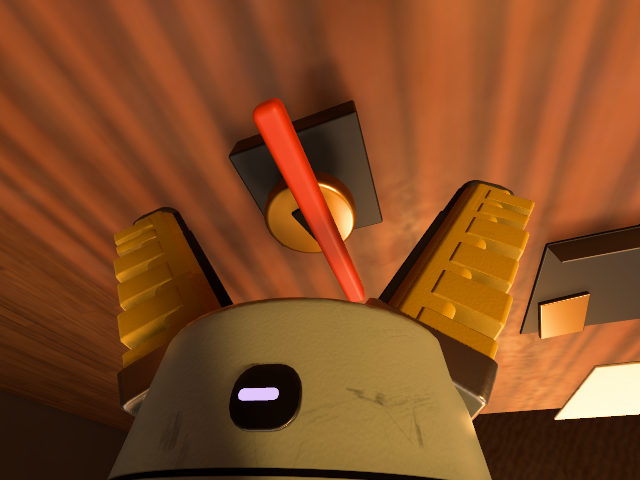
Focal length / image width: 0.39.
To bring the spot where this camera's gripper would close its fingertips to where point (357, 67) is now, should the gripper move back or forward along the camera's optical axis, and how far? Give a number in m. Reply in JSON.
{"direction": "forward", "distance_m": 0.048}

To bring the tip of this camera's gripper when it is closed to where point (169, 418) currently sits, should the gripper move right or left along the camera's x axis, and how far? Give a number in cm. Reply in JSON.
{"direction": "left", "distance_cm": 2.0}

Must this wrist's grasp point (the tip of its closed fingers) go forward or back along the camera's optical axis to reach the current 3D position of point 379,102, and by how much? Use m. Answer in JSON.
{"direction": "forward", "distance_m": 0.061}

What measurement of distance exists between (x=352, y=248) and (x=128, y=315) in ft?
0.713

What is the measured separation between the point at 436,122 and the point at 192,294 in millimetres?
190

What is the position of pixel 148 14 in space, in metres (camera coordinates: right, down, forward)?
(-0.097, -0.128, 0.151)

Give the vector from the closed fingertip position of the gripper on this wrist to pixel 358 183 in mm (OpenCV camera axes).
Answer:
(29, -33, 73)

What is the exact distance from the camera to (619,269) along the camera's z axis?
0.278 meters

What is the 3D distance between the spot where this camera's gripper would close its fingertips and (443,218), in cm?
5.2

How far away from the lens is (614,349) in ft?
1.314

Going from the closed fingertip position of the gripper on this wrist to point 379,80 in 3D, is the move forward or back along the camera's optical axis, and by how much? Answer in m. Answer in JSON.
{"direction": "forward", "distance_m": 0.052}

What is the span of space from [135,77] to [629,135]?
1.125ft

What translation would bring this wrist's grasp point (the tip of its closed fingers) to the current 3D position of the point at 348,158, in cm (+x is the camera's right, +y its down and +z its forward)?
(2.1, -4.7, 6.0)

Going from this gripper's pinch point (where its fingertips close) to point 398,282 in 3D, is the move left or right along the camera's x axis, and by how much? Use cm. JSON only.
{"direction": "right", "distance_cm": 2.3}

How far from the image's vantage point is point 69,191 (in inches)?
9.08

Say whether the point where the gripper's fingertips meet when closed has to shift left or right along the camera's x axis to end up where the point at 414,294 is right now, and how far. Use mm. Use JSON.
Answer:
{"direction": "right", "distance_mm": 25}

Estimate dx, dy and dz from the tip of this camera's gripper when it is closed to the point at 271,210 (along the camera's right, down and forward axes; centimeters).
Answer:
(-2.8, -1.1, 4.6)

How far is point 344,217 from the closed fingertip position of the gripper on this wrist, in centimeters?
5.2

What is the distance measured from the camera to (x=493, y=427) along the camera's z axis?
1.341m

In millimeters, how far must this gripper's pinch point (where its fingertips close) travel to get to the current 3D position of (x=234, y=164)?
97
